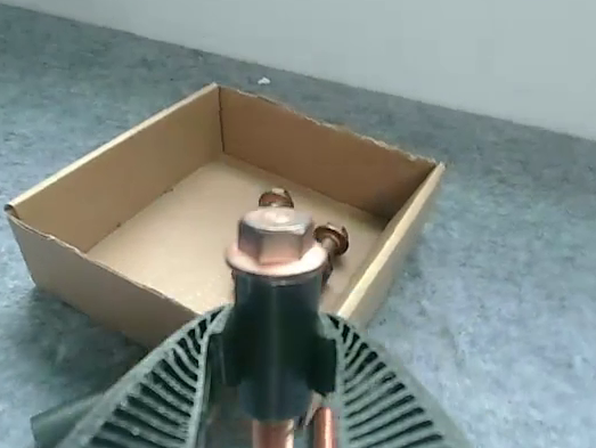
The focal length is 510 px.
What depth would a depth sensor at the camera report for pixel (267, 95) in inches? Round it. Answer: 17 inches
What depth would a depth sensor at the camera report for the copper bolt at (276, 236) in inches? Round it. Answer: 4 inches
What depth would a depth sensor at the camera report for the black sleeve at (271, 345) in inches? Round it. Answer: 4 inches
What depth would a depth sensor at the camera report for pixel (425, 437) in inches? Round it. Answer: 3 inches
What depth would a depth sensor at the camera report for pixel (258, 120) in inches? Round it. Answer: 13 inches
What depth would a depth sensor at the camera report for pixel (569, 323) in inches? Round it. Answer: 11 inches
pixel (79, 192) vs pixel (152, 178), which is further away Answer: pixel (152, 178)
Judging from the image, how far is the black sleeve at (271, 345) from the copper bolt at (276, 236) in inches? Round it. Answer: 1 inch
